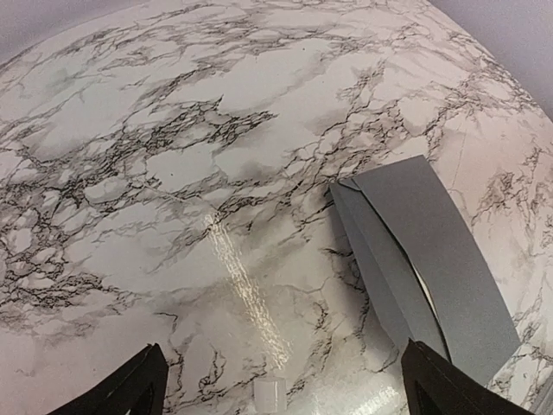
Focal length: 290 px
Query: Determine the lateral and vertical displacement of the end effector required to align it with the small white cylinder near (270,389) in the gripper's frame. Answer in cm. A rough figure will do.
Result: left by 1 cm; down by 9 cm
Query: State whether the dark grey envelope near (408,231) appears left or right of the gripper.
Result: right
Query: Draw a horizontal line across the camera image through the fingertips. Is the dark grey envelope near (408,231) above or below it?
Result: above
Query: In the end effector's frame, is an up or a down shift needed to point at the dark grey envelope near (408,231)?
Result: down
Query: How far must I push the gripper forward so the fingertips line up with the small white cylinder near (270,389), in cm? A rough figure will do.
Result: 4 cm
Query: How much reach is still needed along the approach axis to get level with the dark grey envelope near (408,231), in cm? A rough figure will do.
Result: 14 cm
